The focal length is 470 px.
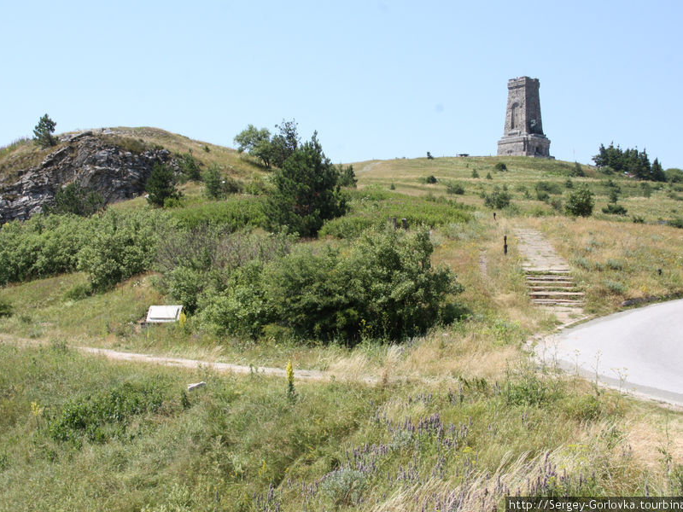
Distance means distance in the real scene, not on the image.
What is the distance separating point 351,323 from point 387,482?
7467 millimetres

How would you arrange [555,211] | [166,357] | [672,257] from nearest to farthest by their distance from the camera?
[166,357] → [672,257] → [555,211]

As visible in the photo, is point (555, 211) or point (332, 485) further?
point (555, 211)

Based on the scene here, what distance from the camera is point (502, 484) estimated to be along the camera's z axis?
14.6ft

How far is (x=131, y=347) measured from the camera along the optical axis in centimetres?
1316

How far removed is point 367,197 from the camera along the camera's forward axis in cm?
3185

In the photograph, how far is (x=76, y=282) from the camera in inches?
928

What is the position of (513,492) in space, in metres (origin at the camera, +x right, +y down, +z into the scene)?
(1.59, 2.19, 4.42)

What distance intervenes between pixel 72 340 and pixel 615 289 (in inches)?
683

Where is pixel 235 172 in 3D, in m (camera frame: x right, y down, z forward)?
(-11.40, -8.91, 49.93)

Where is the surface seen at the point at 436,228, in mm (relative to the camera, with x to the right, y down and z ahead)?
(4828, -1414, 24132)

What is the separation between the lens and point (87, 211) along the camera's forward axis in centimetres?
3644

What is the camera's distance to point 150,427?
6823 millimetres

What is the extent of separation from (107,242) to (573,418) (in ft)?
74.2

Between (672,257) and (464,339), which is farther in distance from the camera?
(672,257)

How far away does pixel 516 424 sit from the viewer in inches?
221

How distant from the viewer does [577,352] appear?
382 inches

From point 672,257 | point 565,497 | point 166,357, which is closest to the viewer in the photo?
point 565,497

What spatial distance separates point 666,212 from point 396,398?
4513 cm

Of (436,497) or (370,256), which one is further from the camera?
(370,256)

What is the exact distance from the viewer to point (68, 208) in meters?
35.1

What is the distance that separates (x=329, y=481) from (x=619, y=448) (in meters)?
3.04

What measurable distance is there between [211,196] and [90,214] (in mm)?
9250
